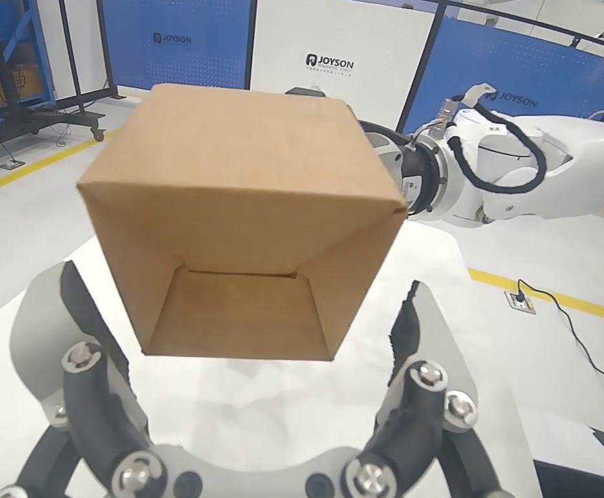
The point at [446, 1] appears at a camera distance of 2.31 m.
The point at [517, 73] appears at a camera distance of 2.50 m.
The point at [385, 11] appears at a camera distance of 2.40 m.
The point at [100, 56] appears at a camera distance of 2.89 m.
The point at [550, 259] appears at a camera distance of 2.00 m.
The point at [130, 422] appears at a camera distance of 0.06 m.
